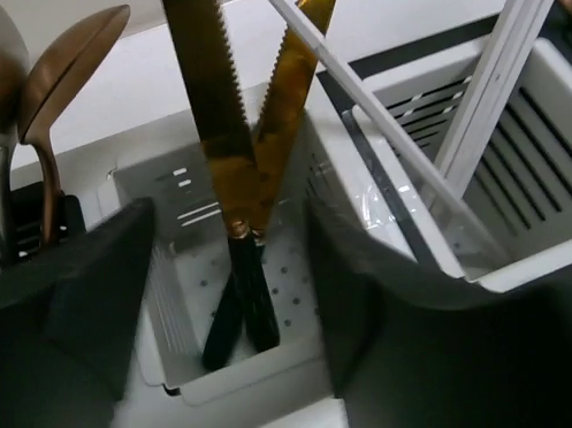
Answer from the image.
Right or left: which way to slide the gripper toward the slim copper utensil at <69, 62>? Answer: left
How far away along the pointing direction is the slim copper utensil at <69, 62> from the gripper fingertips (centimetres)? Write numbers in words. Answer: two centimetres
